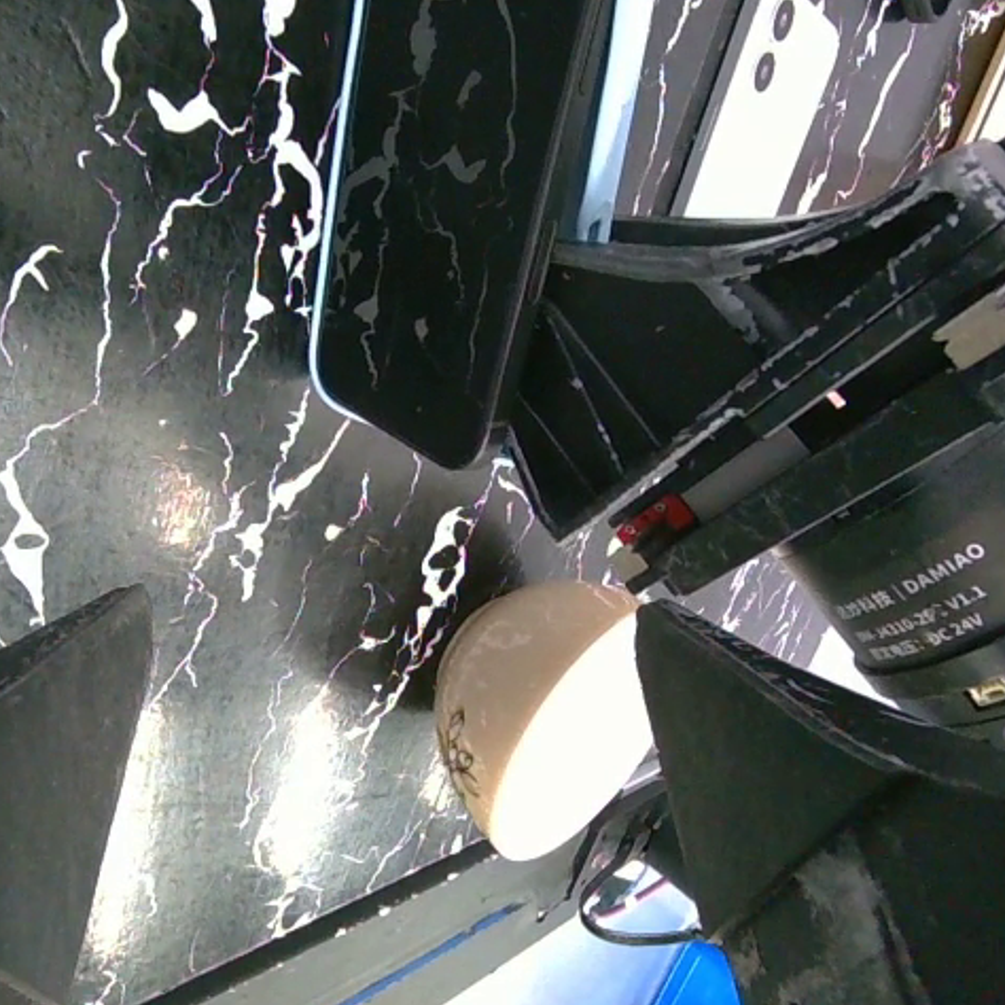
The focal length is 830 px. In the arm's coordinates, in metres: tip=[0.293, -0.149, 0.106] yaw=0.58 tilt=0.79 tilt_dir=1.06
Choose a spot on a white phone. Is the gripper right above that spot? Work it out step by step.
White phone: pixel (741, 168)
Going straight down, the gripper lands at: (148, 433)
Gap right in the image ≈ 0.252 m
Gap up in the image ≈ 0.044 m
Image right, in the arm's axes = (cos(yaw), sin(yaw)) = (cos(0.58), sin(0.58)) = (0.836, 0.548)
Image up, in the arm's axes = (-sin(yaw), cos(yaw)) = (-0.548, 0.836)
Move = gap right · image right + gap up · image up = 0.252 · (0.836, 0.548) + 0.044 · (-0.548, 0.836) = (0.187, 0.175) m
Goal = tip + move = (0.293, -0.149) + (0.187, 0.175) = (0.480, 0.026) m
Distance to move = √(0.187² + 0.175²) = 0.256 m
Lined up (within 0.02 m)? 0.256 ≥ 0.02, so no
